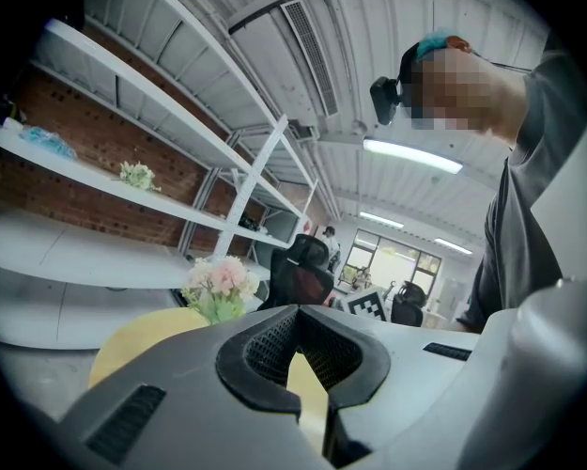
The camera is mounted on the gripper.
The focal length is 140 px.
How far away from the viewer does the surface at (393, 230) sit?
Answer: Its depth is about 181.7 in.
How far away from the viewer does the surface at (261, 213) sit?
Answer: Its depth is about 81.1 in.
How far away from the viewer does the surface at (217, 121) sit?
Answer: Its depth is about 40.1 in.
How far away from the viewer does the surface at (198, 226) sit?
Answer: Its depth is about 52.1 in.
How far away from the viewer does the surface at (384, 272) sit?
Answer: Its depth is about 181.0 in.
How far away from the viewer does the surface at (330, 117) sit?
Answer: Its depth is about 53.4 in.
